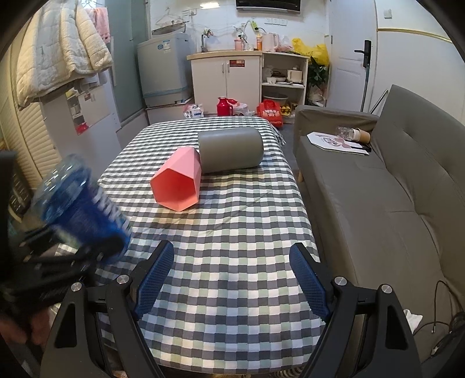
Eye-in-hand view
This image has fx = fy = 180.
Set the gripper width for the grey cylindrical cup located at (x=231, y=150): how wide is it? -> 6.8 cm
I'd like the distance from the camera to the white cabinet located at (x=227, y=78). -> 155.7 cm
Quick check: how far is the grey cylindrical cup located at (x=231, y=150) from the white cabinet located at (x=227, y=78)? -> 170.6 cm
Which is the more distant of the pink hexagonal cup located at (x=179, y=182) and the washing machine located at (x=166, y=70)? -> the washing machine
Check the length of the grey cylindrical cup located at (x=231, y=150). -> 10.2 cm
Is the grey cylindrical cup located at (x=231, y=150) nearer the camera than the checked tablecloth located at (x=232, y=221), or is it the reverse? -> the checked tablecloth
